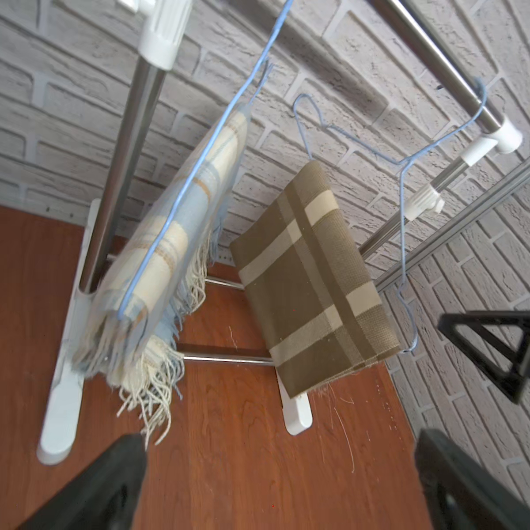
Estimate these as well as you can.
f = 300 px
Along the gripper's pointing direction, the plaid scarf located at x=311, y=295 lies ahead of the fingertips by 0.325 metres.
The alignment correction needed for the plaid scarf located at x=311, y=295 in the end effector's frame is 0.043 metres right and 0.143 metres down.
